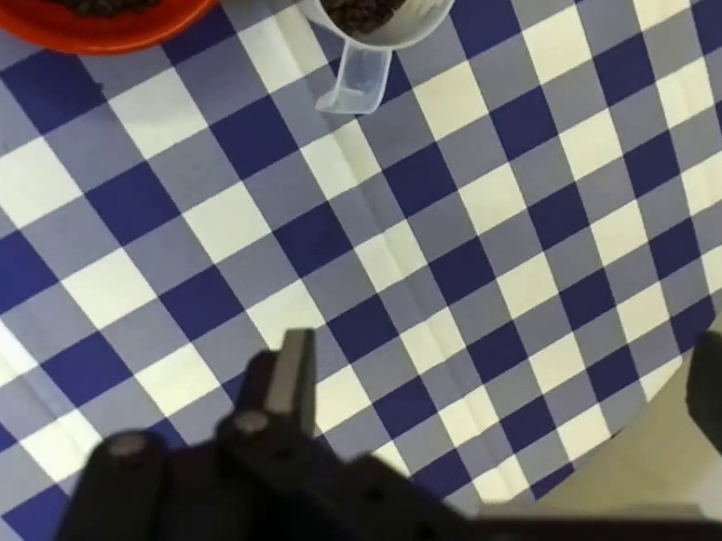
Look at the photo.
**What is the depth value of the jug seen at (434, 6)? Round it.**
39 cm

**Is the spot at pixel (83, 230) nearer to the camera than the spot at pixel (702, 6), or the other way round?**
the spot at pixel (83, 230)

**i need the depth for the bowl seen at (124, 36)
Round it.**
36 cm

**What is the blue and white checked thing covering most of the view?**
A tablecloth

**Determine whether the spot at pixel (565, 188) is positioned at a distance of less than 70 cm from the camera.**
yes

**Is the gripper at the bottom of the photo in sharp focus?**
No, the gripper is dark and blurry.

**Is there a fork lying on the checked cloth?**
No

